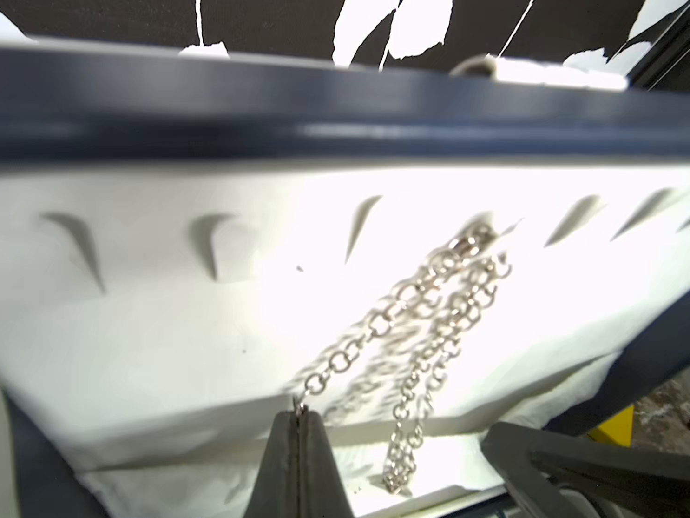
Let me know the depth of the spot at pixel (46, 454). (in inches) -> 2.8 inches
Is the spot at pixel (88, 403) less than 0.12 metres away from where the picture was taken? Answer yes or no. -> Yes
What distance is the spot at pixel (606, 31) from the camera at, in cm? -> 46.2 centimetres
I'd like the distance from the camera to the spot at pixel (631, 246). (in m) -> 0.099 metres
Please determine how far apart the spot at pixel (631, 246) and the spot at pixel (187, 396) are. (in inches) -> 5.0 inches
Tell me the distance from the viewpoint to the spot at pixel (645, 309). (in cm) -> 13.5 centimetres
